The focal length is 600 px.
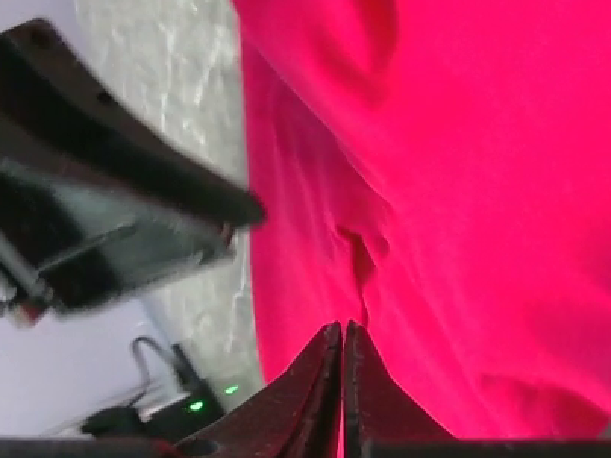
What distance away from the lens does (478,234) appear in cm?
17.3

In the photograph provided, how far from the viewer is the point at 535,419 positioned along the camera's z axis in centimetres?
17.2

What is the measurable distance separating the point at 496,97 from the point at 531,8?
0.024 metres

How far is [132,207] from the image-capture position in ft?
0.674

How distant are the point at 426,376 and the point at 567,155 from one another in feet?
0.380

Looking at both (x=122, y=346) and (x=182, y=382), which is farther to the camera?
(x=122, y=346)

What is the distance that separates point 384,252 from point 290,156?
0.250ft

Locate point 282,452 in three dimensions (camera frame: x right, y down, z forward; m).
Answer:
(-0.003, 0.027, 0.071)

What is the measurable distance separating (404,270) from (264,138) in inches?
4.56

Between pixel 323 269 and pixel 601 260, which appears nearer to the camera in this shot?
pixel 601 260

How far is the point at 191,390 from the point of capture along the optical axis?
0.697 meters

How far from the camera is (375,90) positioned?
7.72 inches

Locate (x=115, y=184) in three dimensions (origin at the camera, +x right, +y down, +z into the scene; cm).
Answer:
(-6.4, -1.5, 21.1)

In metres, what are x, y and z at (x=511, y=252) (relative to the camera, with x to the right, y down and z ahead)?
(0.059, 0.007, 0.165)

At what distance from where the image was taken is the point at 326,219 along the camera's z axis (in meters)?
0.263

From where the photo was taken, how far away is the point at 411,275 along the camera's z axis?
0.218m

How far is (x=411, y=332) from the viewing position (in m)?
0.228

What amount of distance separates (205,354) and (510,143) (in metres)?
0.552

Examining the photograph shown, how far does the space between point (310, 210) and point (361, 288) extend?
4.6 cm

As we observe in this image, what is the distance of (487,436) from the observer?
0.199m

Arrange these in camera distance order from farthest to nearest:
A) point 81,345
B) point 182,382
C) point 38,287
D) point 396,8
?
point 81,345
point 182,382
point 38,287
point 396,8

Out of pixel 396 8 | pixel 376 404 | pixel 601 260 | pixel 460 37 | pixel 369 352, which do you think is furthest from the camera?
pixel 396 8
